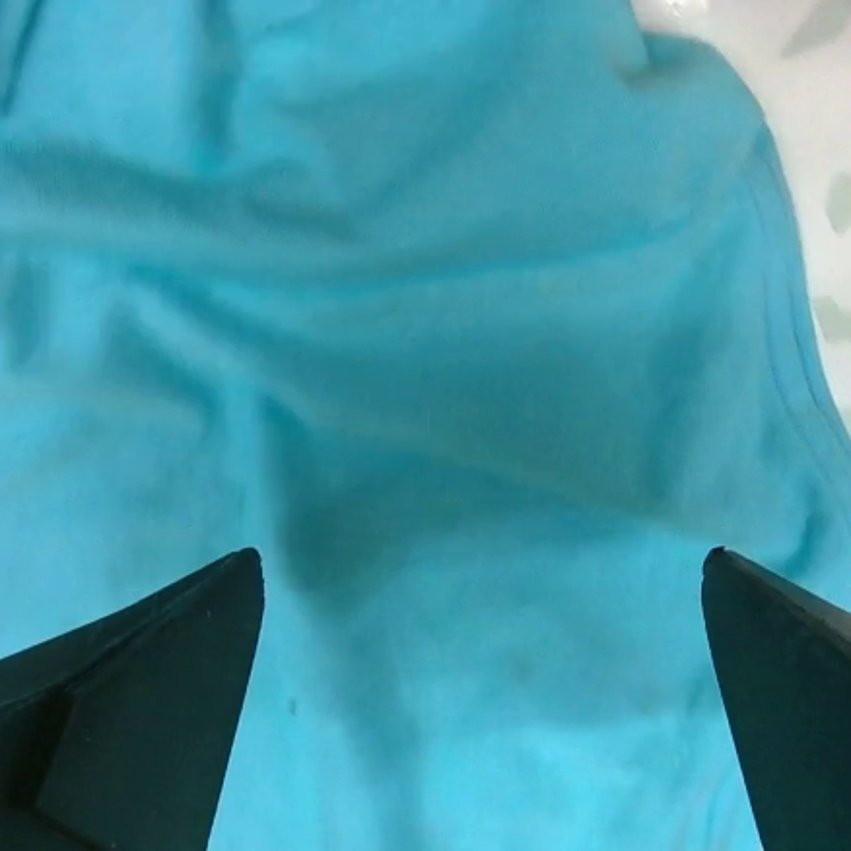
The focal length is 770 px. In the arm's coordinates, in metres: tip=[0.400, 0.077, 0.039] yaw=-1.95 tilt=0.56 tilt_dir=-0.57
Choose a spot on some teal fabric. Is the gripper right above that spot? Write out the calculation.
Teal fabric: pixel (408, 300)
Going straight down, the gripper lands at: (468, 521)
Error right in the image: about -0.011 m
Error up in the image: about 0.050 m
Image right, in the arm's axes = (cos(yaw), sin(yaw)) = (cos(-1.95), sin(-1.95)) = (-0.370, -0.929)
Image up, in the arm's axes = (-sin(yaw), cos(yaw)) = (0.929, -0.370)
Move = error right * image right + error up * image up = -0.011 * (-0.370, -0.929) + 0.050 * (0.929, -0.370) = (0.051, -0.008) m
Goal = tip + move = (0.400, 0.077) + (0.051, -0.008) = (0.451, 0.069) m
Distance to move = sqrt(0.051^2 + (-0.008)^2) = 0.052 m
Lined up (within 0.02 m)? 0.052 >= 0.02, so no
